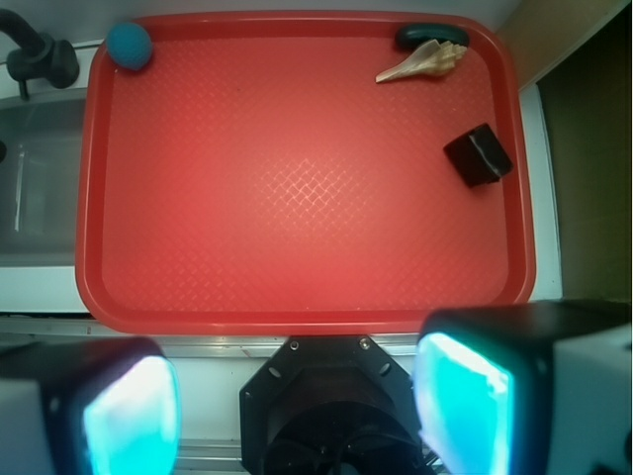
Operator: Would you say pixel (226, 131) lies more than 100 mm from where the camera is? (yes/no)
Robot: Yes
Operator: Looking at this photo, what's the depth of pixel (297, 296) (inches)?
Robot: About 11.4 in.
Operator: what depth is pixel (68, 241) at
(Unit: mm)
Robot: Approximately 292 mm.
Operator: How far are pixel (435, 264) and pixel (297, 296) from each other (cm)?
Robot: Just about 13.0 cm.
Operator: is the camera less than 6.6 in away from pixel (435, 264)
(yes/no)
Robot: No
